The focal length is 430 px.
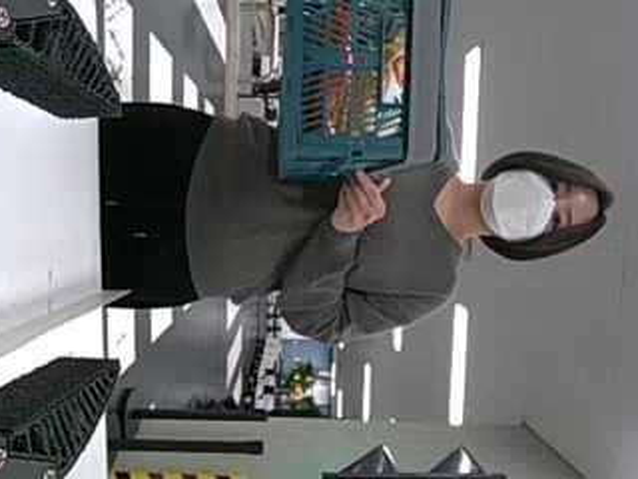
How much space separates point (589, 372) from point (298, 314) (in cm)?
239.3

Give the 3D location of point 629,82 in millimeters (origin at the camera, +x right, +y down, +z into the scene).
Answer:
(1560, -794, 2322)

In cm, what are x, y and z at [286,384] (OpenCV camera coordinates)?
(-82.9, 356.1, 1060.8)

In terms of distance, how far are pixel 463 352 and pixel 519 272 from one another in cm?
124.3

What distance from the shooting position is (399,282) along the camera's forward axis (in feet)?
2.762

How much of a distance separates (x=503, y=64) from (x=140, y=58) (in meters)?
2.817

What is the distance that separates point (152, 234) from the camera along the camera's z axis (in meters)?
0.771

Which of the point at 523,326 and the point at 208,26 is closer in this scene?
the point at 523,326

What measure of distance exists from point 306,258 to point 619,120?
236.2 cm

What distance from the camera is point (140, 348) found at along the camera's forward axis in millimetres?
2867

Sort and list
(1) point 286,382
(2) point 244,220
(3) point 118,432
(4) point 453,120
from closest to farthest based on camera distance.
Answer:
(2) point 244,220, (3) point 118,432, (4) point 453,120, (1) point 286,382

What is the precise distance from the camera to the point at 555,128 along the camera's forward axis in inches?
114.90

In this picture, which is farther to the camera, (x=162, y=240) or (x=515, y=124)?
(x=515, y=124)

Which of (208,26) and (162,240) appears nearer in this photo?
(162,240)

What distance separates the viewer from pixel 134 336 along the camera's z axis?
2742mm

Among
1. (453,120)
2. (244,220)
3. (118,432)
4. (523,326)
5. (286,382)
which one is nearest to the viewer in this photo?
(244,220)

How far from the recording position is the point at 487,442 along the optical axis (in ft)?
9.570

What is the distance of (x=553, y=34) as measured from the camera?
2.965 meters

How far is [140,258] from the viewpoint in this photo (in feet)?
2.533

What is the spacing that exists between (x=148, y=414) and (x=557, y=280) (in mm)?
2719

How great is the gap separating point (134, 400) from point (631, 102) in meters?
3.330

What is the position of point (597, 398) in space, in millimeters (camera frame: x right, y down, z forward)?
(1503, 864, 2484)

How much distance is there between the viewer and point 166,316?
11.341 ft
